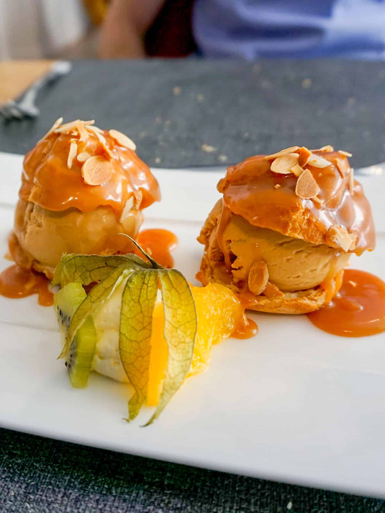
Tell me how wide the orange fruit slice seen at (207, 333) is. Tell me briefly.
About 2.5 cm.
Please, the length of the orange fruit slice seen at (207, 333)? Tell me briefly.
5.0 cm, roughly.
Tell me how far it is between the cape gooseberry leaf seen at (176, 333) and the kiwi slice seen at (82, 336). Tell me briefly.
That's roughly 3.2 cm.
